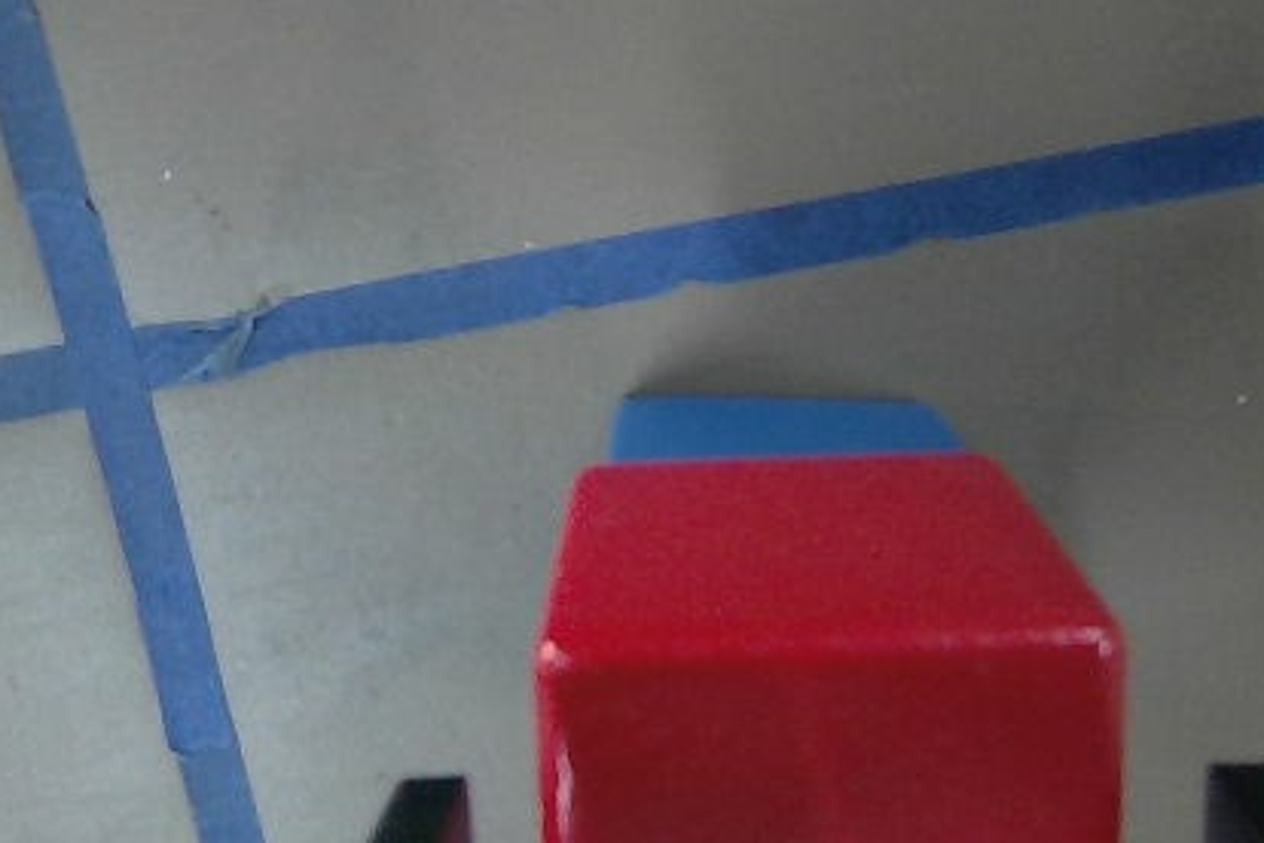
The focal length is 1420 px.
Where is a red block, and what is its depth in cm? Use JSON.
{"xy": [831, 676], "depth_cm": 12.1}
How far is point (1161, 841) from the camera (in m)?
0.231
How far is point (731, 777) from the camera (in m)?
0.122
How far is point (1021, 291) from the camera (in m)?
0.213
